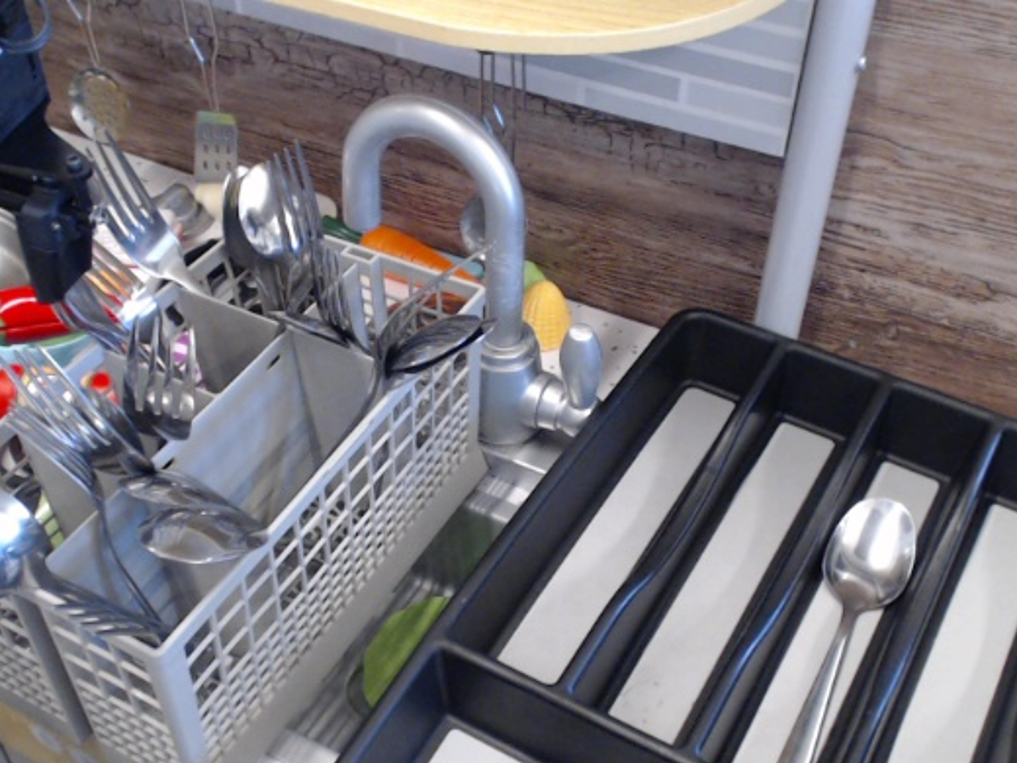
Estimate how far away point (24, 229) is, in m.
0.447
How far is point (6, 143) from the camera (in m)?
0.440
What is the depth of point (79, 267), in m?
0.487
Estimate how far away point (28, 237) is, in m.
0.450
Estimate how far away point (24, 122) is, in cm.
44.8
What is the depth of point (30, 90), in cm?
44.6
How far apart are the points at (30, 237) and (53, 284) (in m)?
0.024
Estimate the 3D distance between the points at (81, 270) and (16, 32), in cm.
9.7
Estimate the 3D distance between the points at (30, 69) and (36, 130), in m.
0.022
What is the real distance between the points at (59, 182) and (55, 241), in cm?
2.2
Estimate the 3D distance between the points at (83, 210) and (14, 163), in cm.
2.8
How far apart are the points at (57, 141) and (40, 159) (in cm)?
1.2
